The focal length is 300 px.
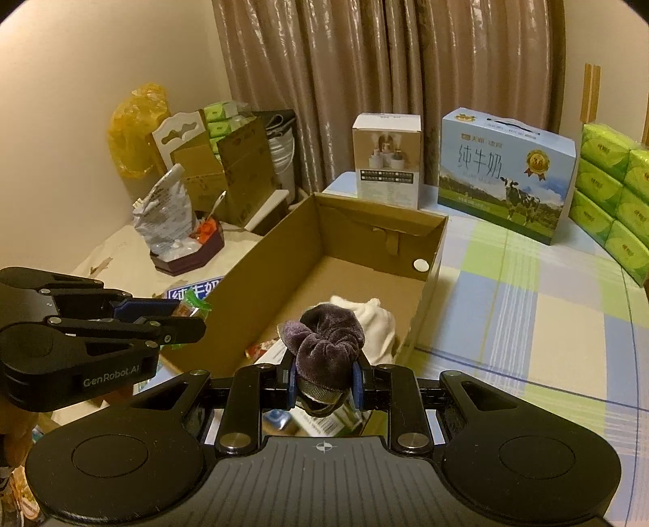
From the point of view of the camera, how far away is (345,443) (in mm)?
58

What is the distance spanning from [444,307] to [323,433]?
11.65 inches

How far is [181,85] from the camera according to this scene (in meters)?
1.416

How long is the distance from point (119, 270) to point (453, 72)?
5.715 feet

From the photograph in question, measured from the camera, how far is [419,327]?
14.66 inches

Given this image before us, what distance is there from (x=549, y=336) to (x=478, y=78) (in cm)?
120.3

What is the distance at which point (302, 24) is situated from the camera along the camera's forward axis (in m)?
1.144

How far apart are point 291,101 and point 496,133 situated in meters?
1.374

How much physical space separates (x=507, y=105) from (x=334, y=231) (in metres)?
1.231

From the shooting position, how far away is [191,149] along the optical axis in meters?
1.057

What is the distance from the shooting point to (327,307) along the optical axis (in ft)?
0.481

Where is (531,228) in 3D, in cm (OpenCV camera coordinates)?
(42.1, -10.4, 50.4)

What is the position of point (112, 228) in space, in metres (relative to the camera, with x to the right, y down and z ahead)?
(-1.148, -0.282, 1.347)

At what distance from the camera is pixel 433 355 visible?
0.381m

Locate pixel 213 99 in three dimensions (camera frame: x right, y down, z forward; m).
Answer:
(-0.728, -1.199, 1.666)

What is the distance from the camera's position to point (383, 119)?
1.814ft

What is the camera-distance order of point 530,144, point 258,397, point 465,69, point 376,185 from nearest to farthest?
point 258,397 < point 530,144 < point 376,185 < point 465,69

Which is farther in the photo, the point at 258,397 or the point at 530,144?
the point at 530,144

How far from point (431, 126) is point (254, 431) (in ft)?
5.082

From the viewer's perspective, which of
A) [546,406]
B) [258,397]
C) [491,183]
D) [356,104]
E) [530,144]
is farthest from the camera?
[356,104]

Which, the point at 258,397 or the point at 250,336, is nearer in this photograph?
the point at 258,397

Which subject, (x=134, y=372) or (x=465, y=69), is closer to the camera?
(x=134, y=372)

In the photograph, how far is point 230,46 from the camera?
4.516 feet
